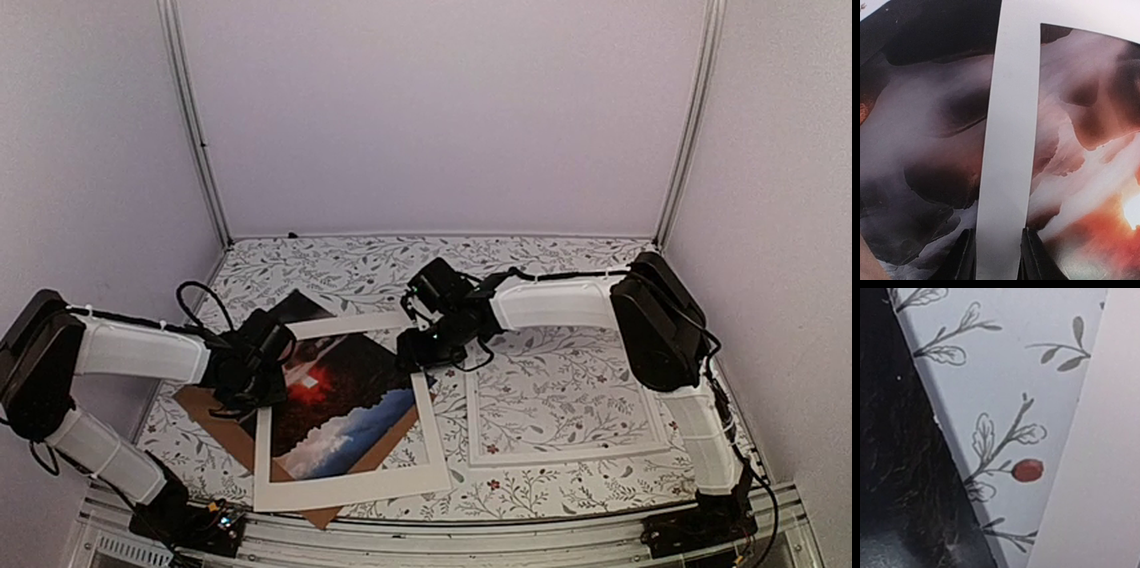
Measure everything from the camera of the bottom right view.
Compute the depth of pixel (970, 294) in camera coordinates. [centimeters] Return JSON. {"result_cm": 11.3}
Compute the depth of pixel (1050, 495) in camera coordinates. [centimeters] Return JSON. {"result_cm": 10.0}
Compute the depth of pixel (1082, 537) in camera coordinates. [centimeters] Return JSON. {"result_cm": 9.7}
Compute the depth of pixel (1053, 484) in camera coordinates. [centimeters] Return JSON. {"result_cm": 10.0}
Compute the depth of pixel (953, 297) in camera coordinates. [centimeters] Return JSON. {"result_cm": 11.4}
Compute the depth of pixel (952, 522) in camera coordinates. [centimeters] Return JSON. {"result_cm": 10.6}
